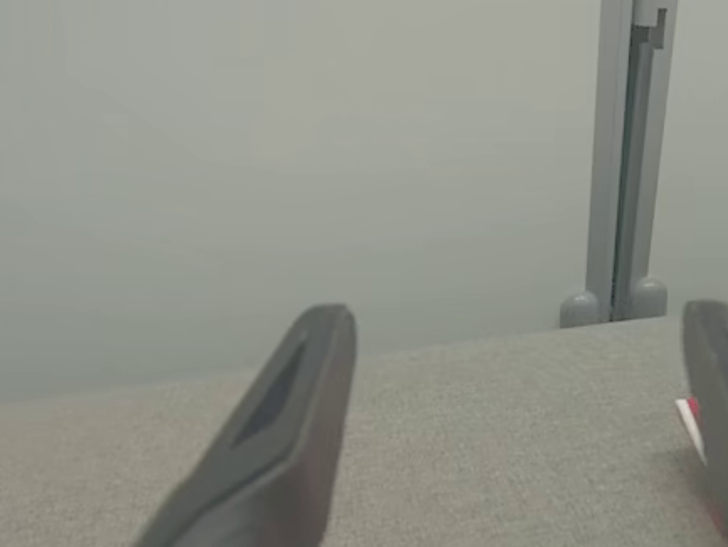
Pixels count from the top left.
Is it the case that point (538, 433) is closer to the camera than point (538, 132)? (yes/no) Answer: yes
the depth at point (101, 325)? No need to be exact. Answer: 719 millimetres
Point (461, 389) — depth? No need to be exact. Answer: 413 millimetres
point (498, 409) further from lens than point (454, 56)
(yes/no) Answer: no
